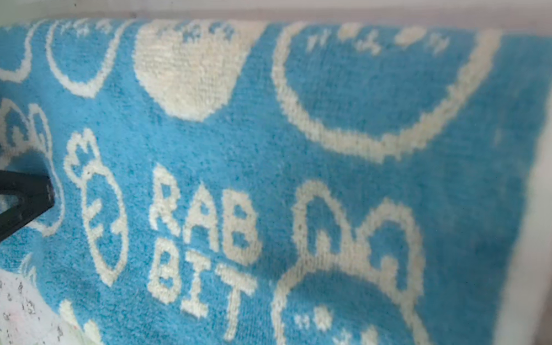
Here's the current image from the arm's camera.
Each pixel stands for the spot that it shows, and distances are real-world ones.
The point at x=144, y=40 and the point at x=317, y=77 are 0.066m apart.
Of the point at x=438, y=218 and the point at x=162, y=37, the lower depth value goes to the point at x=438, y=218.
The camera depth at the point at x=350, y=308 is 0.101m.
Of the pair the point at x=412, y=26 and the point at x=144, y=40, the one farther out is the point at x=144, y=40.
